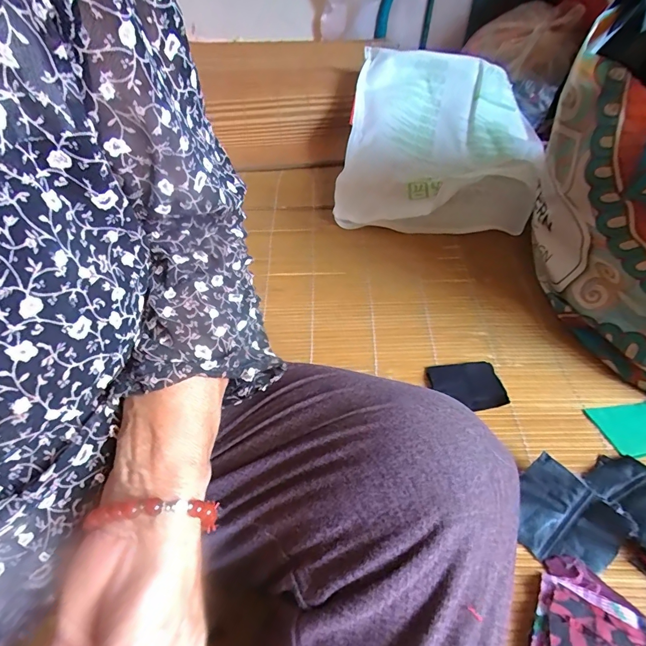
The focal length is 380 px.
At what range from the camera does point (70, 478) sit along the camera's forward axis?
0.208m

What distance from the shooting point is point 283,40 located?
2.970ft

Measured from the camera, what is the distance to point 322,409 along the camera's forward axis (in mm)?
223

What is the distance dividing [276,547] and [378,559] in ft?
0.204

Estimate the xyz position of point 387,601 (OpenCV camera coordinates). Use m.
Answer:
(0.028, 0.119, 0.162)

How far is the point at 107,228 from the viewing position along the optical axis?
187 millimetres

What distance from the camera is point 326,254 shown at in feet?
1.725

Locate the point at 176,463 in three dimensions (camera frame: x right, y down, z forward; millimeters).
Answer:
(-75, 72, 196)

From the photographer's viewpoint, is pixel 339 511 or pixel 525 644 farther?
pixel 525 644

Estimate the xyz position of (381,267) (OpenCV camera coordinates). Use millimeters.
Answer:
(79, -75, 511)

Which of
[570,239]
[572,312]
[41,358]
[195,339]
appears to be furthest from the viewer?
[572,312]

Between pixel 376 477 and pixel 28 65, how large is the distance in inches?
8.43

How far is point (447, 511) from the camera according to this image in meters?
0.167

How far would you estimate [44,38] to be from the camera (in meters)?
0.135

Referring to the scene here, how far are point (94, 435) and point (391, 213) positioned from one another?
460mm

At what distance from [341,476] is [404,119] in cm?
64.4

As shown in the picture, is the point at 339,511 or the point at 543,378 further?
the point at 543,378

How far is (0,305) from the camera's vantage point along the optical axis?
0.501ft

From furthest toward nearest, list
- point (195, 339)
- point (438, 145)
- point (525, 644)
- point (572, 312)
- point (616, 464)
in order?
point (438, 145), point (572, 312), point (616, 464), point (525, 644), point (195, 339)

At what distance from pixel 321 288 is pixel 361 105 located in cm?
35.1

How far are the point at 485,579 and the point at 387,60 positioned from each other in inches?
30.37

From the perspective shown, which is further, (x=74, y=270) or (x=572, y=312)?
(x=572, y=312)

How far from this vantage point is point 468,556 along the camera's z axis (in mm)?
163
